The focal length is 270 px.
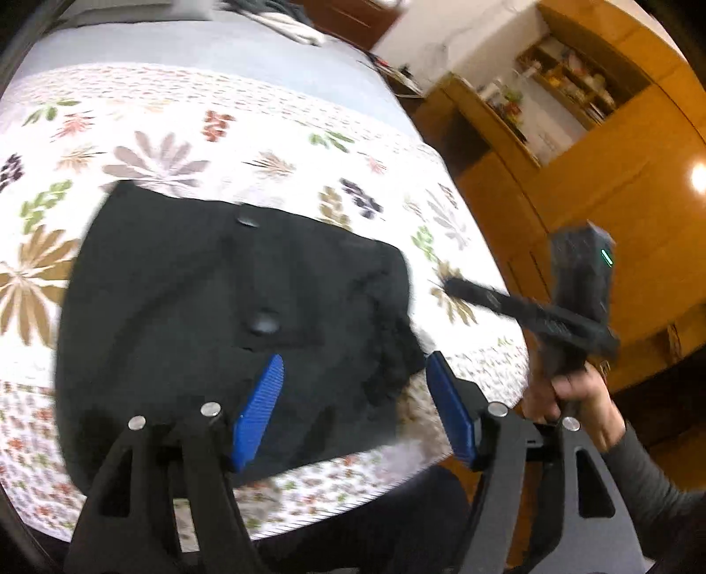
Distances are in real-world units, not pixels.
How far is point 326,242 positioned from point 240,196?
0.167 metres

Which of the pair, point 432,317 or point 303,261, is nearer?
point 303,261

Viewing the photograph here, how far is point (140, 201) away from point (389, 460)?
0.357 metres

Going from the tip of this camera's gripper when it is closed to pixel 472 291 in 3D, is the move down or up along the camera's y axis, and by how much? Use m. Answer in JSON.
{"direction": "up", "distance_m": 0.033}

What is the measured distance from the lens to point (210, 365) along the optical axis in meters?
0.151

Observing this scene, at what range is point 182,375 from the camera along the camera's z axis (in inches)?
5.48

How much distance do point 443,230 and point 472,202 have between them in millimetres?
1325

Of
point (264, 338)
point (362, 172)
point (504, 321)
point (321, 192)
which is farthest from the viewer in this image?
point (504, 321)

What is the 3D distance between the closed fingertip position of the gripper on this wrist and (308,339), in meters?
0.069

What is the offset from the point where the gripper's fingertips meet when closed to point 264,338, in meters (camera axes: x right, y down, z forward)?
(-0.061, -0.001, 0.045)

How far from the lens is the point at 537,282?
1.314m

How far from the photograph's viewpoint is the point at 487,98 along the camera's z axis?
1.515m

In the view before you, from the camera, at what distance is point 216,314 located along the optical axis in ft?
0.540

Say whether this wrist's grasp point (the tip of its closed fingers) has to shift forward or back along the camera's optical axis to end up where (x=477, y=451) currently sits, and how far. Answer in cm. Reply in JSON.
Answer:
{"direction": "back", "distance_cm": 6.5}

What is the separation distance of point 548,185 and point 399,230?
1.399m

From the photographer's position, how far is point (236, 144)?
14.03 inches

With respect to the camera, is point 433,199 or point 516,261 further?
point 516,261

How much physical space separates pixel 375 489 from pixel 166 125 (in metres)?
0.594

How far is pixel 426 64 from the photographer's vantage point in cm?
153.9

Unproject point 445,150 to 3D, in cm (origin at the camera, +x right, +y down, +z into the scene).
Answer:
(69.0, -105.9, 179.7)

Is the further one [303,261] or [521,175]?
[521,175]

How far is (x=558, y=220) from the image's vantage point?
46.71 inches

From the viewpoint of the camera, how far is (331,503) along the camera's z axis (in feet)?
0.700

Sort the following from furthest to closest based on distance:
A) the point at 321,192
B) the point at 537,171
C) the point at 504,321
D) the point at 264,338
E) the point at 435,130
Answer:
the point at 435,130
the point at 537,171
the point at 504,321
the point at 321,192
the point at 264,338

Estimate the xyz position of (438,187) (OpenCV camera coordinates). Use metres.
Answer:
(0.226, -0.275, 0.674)

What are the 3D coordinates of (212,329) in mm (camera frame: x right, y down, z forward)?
(-94, 26, 160)

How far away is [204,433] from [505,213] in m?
1.784
